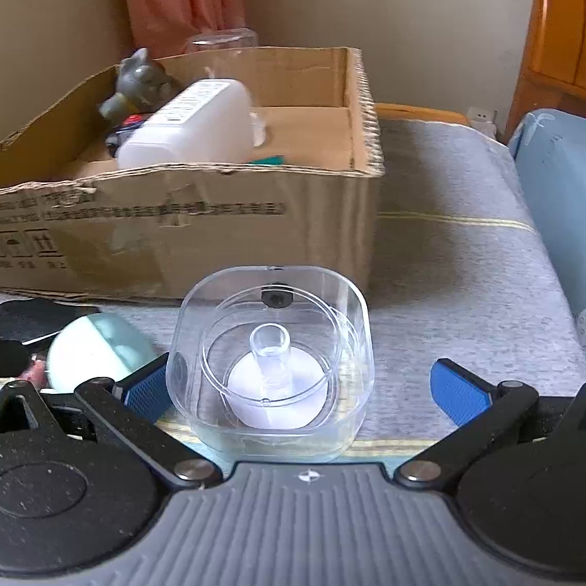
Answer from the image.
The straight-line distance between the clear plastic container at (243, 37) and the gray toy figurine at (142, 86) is 10.9 cm.
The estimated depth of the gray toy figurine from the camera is 28.4 cm.
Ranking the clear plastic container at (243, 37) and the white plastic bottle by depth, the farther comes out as the clear plastic container.
